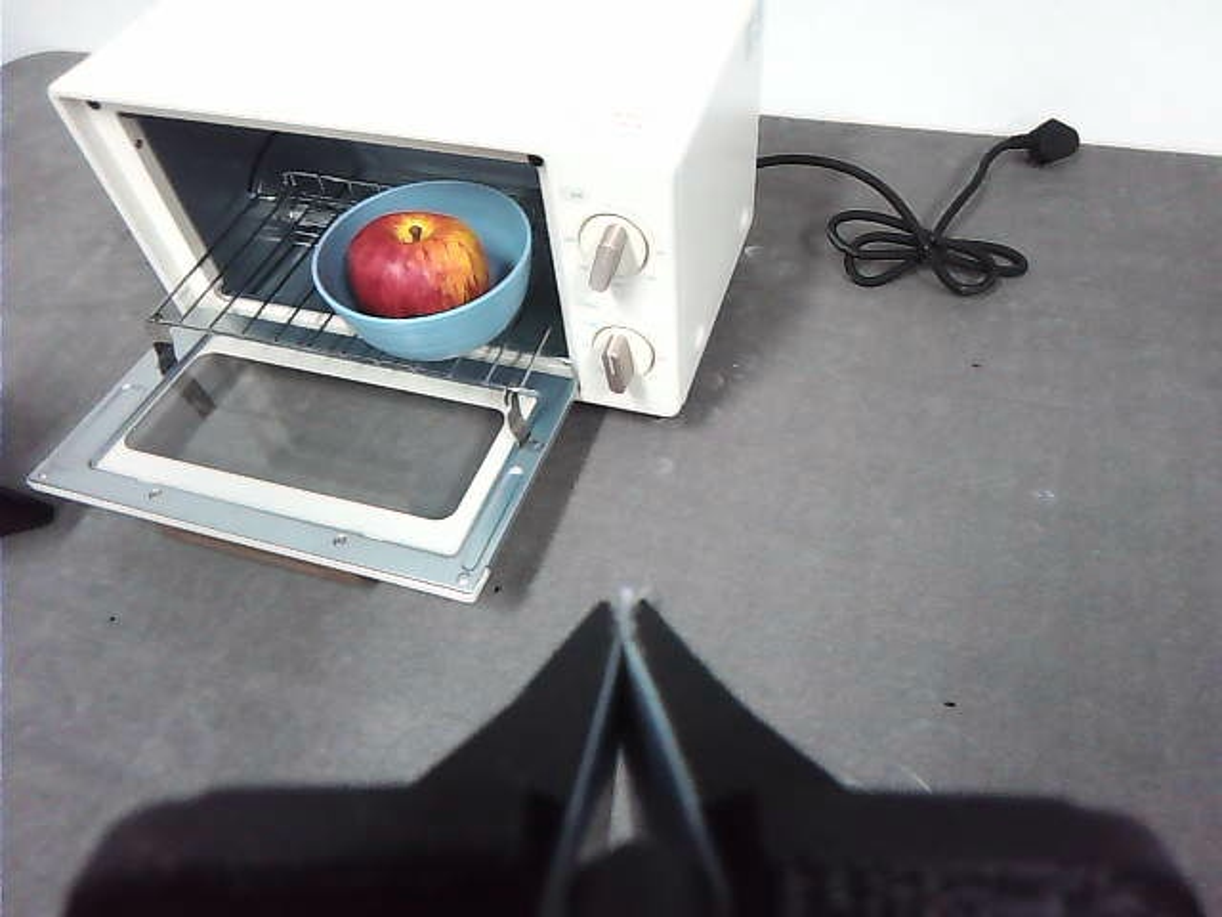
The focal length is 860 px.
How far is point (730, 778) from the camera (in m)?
0.080
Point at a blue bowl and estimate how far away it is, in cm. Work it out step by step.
Position in the image: (443, 335)
Opposite edges: (312, 271), (527, 271)
Apparent size = 527 − 312 = 215 px
Physical size ≈ 11.5 cm
Depth = focal length × physical size ÷ apparent size = 860 × 11.5 ÷ 215 = 46.0 cm
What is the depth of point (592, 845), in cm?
9.6
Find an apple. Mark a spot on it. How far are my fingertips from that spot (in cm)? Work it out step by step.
Where the fingertips would meet: pixel (625, 622), depth ≈ 13.4 cm
Apple: pixel (417, 262), depth ≈ 44.4 cm
Forward = object depth − fingertip depth = 44.4 − 13.4 = 31.0 cm
Right of the fingertips ≈ -10.8 cm
Down from the fingertips ≈ -12.5 cm
Straight-line distance = √(forward² + right² + down²) = √(31.0² + (-10.8)² + (-12.5)²) = 35.1 cm
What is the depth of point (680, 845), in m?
0.082
